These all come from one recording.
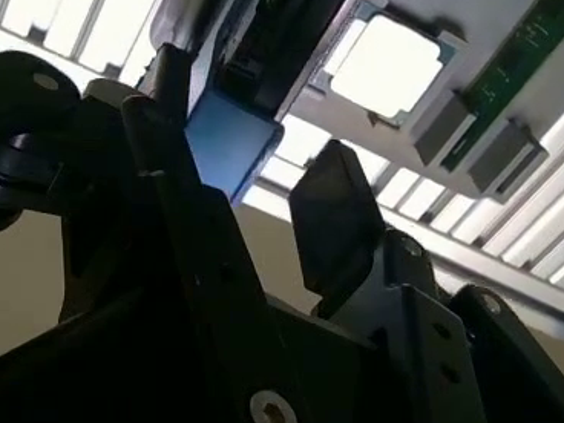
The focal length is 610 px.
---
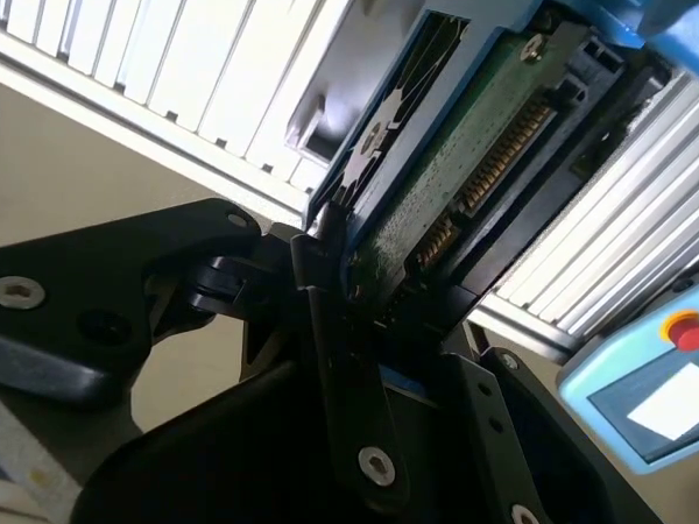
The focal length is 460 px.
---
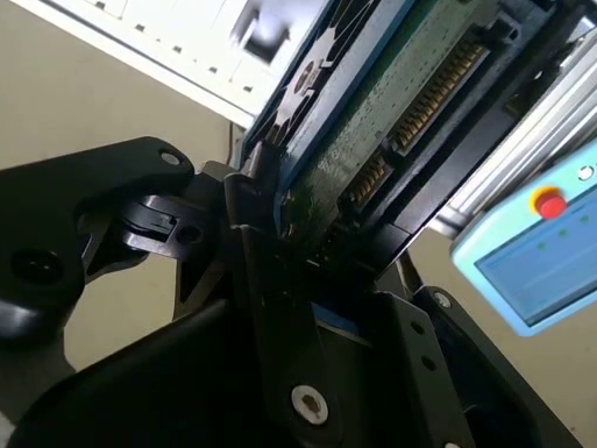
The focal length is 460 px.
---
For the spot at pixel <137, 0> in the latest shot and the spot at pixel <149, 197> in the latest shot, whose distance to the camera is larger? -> The spot at pixel <137, 0> in the latest shot.
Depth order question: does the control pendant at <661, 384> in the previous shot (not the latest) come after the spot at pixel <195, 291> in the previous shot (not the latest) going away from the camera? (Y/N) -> Y.
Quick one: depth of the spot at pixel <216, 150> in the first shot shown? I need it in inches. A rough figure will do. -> Approx. 6 inches.
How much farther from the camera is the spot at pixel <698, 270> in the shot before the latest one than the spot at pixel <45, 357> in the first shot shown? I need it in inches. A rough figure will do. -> 14 inches.
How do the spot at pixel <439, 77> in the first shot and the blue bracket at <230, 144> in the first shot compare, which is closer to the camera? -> The blue bracket at <230, 144> in the first shot.
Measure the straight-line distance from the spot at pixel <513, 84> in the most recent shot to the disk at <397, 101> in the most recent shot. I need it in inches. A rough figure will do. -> Approx. 1 inch.
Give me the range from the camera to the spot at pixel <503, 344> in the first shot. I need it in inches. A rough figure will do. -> Approx. 4 inches.
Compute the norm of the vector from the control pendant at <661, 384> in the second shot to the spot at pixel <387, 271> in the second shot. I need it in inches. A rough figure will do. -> Approx. 18 inches.
